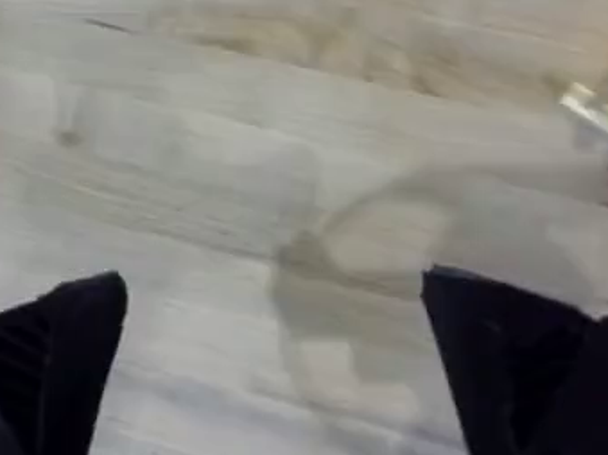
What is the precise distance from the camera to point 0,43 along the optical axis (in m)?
0.463

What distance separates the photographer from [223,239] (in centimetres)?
45.5

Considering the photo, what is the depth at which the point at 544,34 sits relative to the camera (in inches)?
17.19

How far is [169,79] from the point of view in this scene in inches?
17.90

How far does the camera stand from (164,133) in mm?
456

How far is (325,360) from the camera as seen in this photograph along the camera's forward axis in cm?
45.1

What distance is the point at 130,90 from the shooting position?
45.7cm

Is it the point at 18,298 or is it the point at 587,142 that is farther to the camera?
the point at 18,298

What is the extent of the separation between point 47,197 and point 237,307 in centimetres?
15.8

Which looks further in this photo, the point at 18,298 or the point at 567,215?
the point at 18,298

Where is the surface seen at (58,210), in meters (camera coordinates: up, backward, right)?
(0.012, -0.463, -0.177)

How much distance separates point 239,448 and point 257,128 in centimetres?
22.5

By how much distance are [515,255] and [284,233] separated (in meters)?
0.154

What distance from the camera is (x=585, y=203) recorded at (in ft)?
1.433

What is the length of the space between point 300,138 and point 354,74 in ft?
0.184

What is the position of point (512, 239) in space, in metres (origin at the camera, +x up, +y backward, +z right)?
(-0.008, -0.441, 0.137)

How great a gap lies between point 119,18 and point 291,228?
0.191 m

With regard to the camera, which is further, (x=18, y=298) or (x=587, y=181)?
(x=18, y=298)

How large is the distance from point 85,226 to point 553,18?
34.6 cm

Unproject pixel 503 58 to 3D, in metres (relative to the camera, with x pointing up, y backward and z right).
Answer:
(0.111, -0.439, 0.130)

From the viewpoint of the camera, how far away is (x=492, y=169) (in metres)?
0.441
